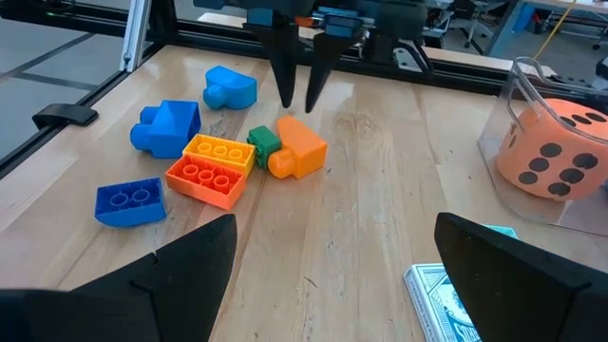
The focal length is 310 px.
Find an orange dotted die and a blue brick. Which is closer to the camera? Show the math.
Orange dotted die: at (552, 160), depth ≈ 29.8 cm
Blue brick: at (129, 204), depth ≈ 24.5 cm
Comparison: 24.5 < 29.8
Closer to the camera: blue brick
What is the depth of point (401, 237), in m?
0.276
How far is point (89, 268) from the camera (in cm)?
22.3
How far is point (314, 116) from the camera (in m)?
0.406
